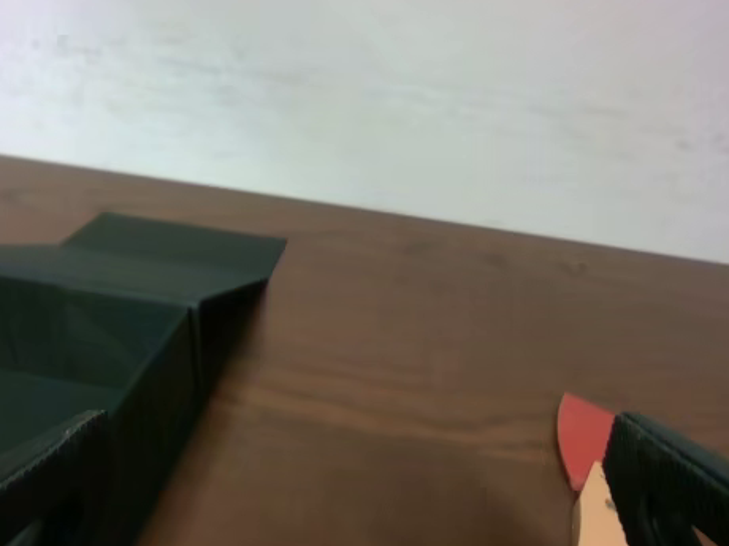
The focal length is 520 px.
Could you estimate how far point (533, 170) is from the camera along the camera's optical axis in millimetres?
566

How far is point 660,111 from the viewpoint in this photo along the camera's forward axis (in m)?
0.523

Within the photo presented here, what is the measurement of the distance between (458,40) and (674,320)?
341 millimetres

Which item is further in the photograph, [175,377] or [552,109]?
[552,109]

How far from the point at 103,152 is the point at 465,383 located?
0.509 meters

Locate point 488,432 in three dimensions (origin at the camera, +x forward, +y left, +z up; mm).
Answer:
(338, -81, -104)

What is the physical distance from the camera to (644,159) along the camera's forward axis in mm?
549

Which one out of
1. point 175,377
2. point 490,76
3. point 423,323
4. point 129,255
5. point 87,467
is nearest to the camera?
point 87,467

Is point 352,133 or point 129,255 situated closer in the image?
point 129,255

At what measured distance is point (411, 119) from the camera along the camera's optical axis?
553mm

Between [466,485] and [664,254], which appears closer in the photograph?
[466,485]

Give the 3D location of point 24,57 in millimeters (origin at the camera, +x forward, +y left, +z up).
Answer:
(569, 385, 245)

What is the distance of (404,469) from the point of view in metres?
0.305

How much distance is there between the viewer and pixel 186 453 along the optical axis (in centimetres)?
29.4

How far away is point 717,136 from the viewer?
1.738 ft

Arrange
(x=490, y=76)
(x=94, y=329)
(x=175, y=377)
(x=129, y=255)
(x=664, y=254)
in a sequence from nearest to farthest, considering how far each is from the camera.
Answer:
(x=175, y=377)
(x=94, y=329)
(x=129, y=255)
(x=490, y=76)
(x=664, y=254)

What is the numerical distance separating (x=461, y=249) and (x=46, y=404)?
407 mm

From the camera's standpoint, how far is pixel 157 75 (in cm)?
56.1

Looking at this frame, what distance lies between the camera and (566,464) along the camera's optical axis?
31.9 cm

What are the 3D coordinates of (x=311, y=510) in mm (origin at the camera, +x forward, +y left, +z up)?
(274, 28, -126)

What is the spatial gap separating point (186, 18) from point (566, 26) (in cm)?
38.4

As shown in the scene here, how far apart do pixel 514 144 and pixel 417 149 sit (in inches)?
4.08

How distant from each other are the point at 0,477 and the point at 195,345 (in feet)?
0.753
